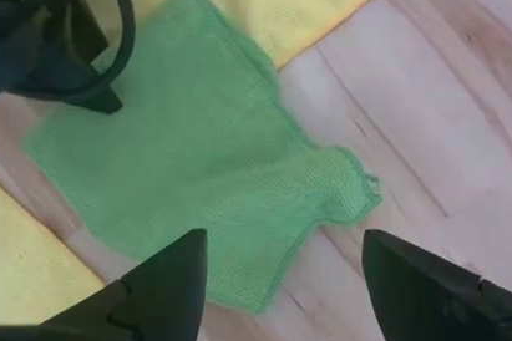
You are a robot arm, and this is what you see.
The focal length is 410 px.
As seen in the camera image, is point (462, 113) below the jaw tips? No.
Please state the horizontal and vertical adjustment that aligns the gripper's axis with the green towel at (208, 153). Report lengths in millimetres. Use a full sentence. In the gripper frame, pointing the fingers straight at the green towel at (208, 153) calls for a shift of 36 mm to the left and 27 mm down.
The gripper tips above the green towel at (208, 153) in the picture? No.
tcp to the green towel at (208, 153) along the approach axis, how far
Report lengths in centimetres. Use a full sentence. Projected onto the approach axis, the distance from the fingertips to the green towel at (208, 153) comes to 16.5 cm.
